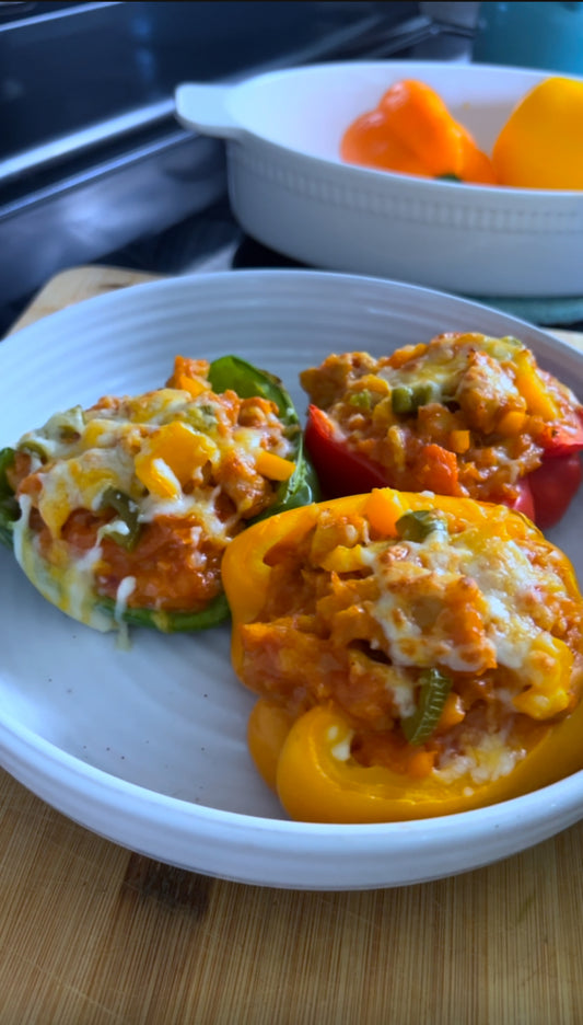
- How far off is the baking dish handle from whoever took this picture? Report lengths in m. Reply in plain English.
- The baking dish handle sits about 0.672 meters away.
